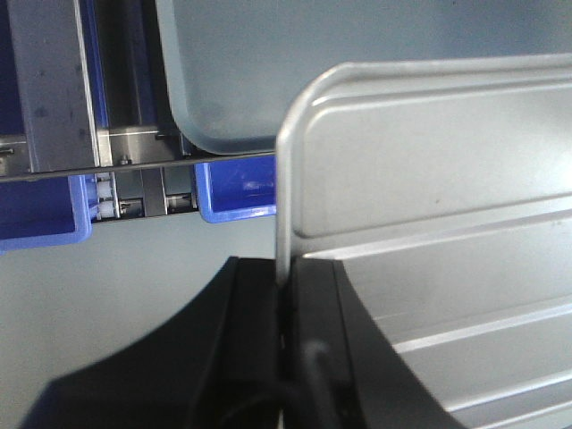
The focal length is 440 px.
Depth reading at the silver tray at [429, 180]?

roughly 15 cm

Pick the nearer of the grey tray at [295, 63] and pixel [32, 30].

pixel [32, 30]

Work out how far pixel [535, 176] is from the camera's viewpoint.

roughly 17 cm

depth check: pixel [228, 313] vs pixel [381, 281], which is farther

pixel [381, 281]

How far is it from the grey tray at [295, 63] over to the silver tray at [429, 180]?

roughly 17 cm

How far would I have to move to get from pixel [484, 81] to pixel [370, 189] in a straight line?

roughly 5 cm

